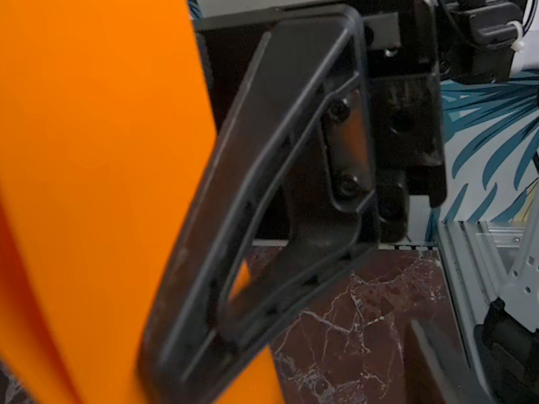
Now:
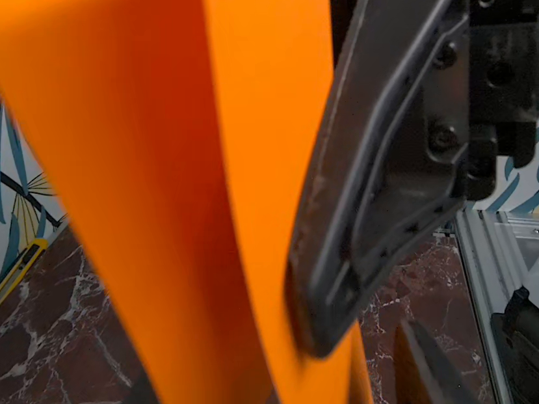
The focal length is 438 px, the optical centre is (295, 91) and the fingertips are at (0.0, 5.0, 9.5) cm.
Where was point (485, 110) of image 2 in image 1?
[393, 155]
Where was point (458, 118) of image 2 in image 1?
[362, 167]
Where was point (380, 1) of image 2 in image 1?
[268, 66]
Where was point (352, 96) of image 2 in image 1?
[228, 163]
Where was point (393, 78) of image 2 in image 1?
[269, 143]
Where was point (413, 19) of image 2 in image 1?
[296, 82]
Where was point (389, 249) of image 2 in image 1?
[280, 306]
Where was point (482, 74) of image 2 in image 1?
[387, 122]
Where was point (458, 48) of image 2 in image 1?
[350, 103]
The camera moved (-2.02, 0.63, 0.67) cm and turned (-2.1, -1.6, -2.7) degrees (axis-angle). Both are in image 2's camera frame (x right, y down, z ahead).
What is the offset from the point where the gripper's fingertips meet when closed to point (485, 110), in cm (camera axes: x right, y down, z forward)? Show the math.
Same point in image 1: (393, 155)
Lens distortion: small
With the camera's turn undone = (393, 155) rotated by (2.1, 1.6, 2.7) degrees = (403, 144)
Parallax in x = 403 − 485 = -82 px
Pixels from centre = 403 − 295 = 108 px
Depth = (focal length × move right − pixels from centre × move ahead) / parallax = (438 × (-2.02) − 108 × 0.67) / (-82) = (-884.76 − 72.36) / (-82) = -957.12 / (-82) = 11.7 cm
Right of the camera = (x − centre x) × depth / focal length = (485 − 295) × 11.7 / 438 = 5.1 cm
Down from the camera = (y − centre y) × depth / focal length = (110 − 91) × 11.7 / 438 = 0.5 cm
From the fingertips = (right, down, depth) − fingertips = (5.1, 0.5, 11.7) − (0.0, 5.0, 9.5) = (5.1, -4.5, 2.2) cm
Between the fingers? no
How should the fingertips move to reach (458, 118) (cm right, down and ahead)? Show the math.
Same point in image 1: (362, 167)
Lens distortion: small
With the camera's turn undone = (362, 167) rotated by (2.1, 1.6, 2.7) degrees = (371, 154)
Parallax in x = 371 − 458 = -87 px
Pixels from centre = 371 − 295 = 76 px
Depth = (focal length × move right − pixels from centre × move ahead) / parallax = (438 × (-2.02) − 76 × 0.67) / (-87) = (-884.76 − 50.92) / (-87) = -935.68 / (-87) = 10.8 cm
Right of the camera = (x − centre x) × depth / focal length = (458 − 295) × 10.8 / 438 = 4.0 cm
Down from the camera = (y − centre y) × depth / focal length = (118 − 91) × 10.8 / 438 = 0.7 cm
From the fingertips = (right, down, depth) − fingertips = (4.0, 0.7, 10.8) − (0.0, 5.0, 9.5) = (4.0, -4.3, 1.3) cm
Between the fingers? no
